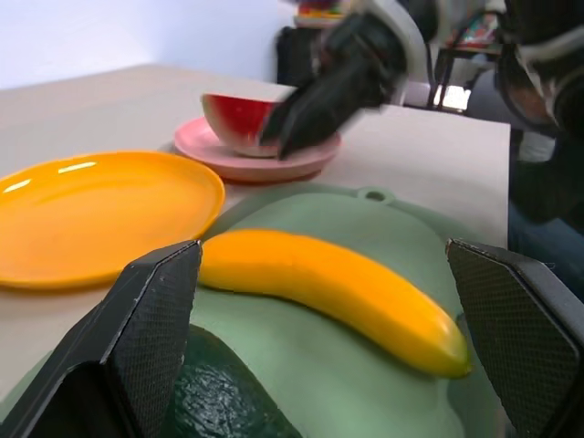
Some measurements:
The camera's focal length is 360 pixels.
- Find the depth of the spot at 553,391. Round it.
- Approximately 6 centimetres
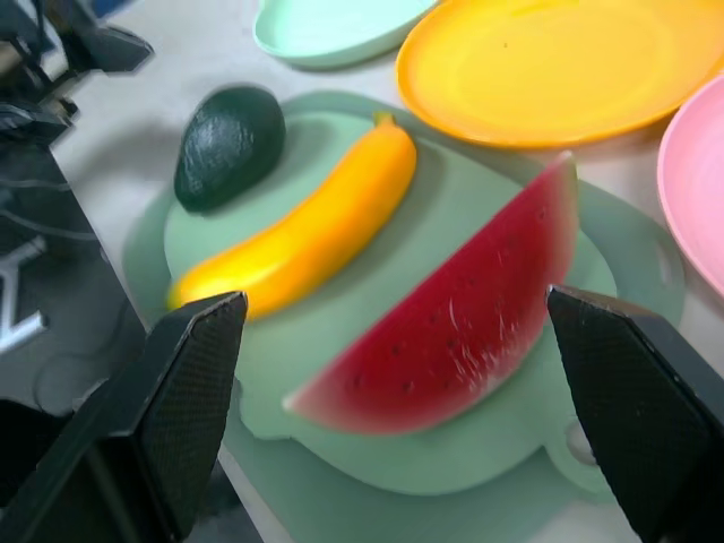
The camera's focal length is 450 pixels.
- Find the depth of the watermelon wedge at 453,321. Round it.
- Approximately 15 centimetres
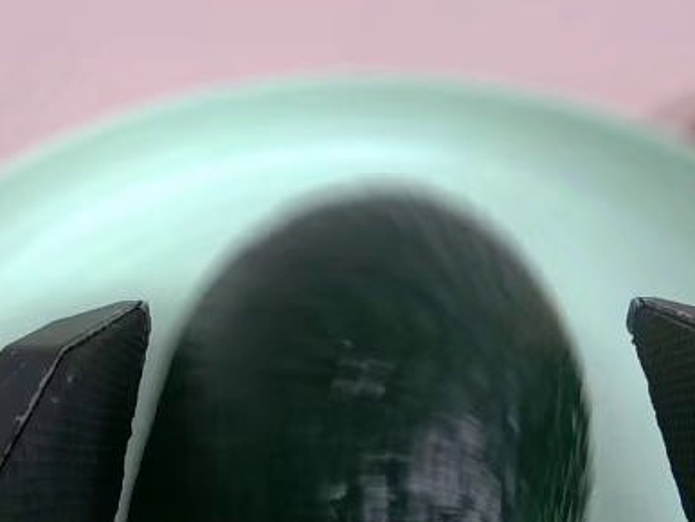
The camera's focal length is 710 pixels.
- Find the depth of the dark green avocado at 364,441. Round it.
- Approximately 7 centimetres
